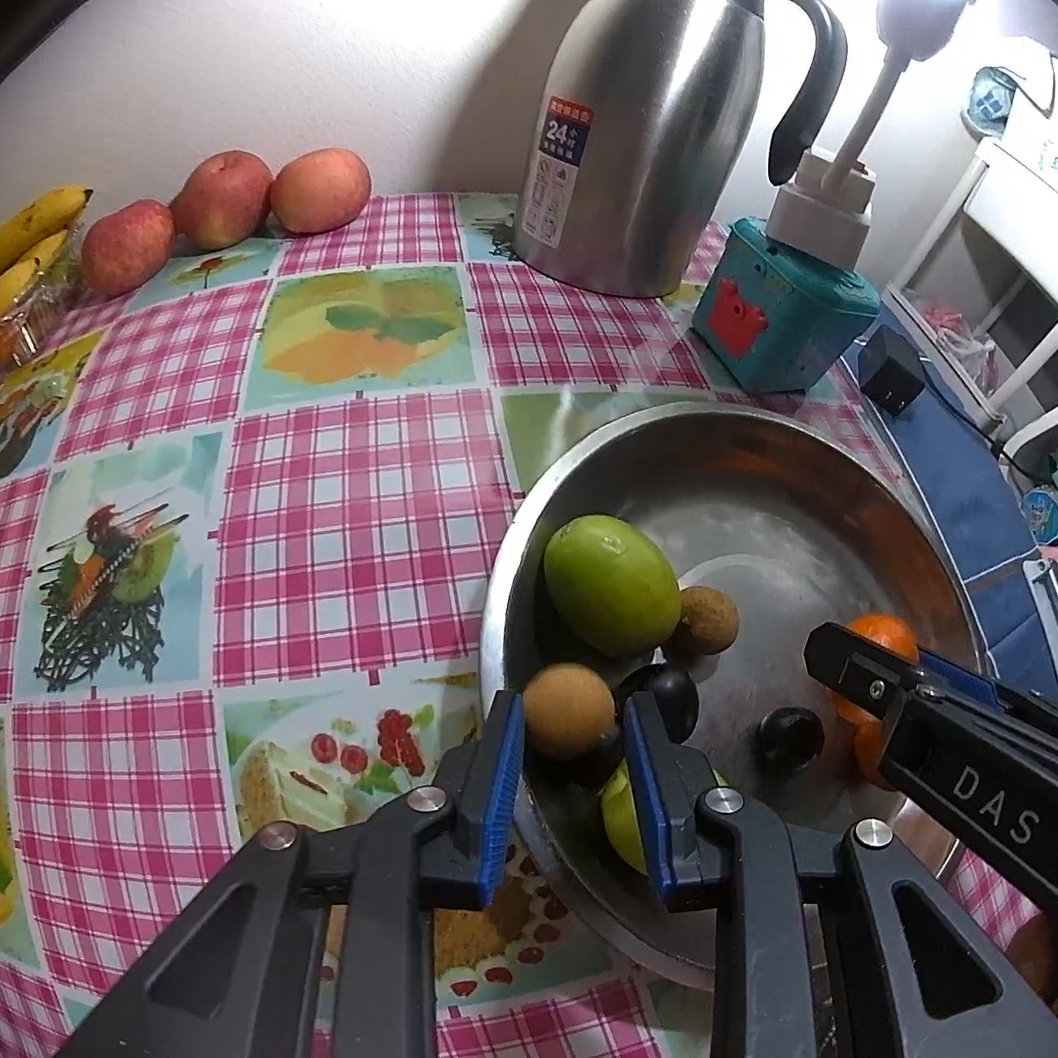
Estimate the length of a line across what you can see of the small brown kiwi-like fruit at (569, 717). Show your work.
Physical size ~ 2.5 cm
Edges: (562, 663), (575, 757)
Apparent size = sqrt((575 - 562)**2 + (757 - 663)**2) = 95 px
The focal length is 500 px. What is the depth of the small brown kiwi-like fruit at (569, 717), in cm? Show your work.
Depth = focal length * physical size / apparent size = 500 * 2.5 / 95 = 13.2 cm
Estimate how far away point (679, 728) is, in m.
0.151
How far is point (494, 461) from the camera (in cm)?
20.6
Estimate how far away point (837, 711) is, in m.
0.190
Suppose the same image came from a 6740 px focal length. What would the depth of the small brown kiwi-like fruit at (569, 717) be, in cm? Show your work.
Depth = focal length * physical size / apparent size = 6740 * 2.5 / 95 = 177.4 cm
